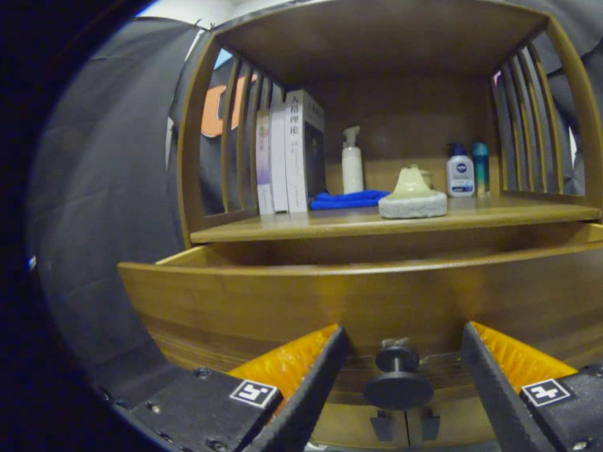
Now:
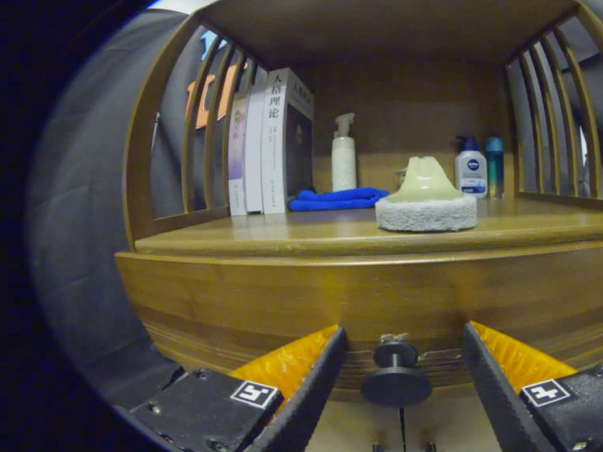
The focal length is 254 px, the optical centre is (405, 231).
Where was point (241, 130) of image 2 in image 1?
[266, 143]
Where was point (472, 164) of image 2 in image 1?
[461, 168]
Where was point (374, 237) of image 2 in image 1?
[375, 222]
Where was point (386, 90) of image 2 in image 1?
[386, 104]
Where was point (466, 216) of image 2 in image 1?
[437, 208]
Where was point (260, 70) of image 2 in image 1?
[275, 88]
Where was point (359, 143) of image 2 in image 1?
[365, 152]
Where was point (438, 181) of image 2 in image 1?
[419, 185]
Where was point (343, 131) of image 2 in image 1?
[351, 142]
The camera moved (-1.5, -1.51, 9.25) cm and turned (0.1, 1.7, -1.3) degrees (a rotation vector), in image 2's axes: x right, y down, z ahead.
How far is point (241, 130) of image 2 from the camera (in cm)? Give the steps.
Match in image 1: (266, 143)
Lens distortion: too large to triangulate
Depth ~ 30.8 cm
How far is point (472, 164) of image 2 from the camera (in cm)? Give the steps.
Match in image 1: (461, 168)
Lens distortion: too large to triangulate
Depth ~ 45.9 cm
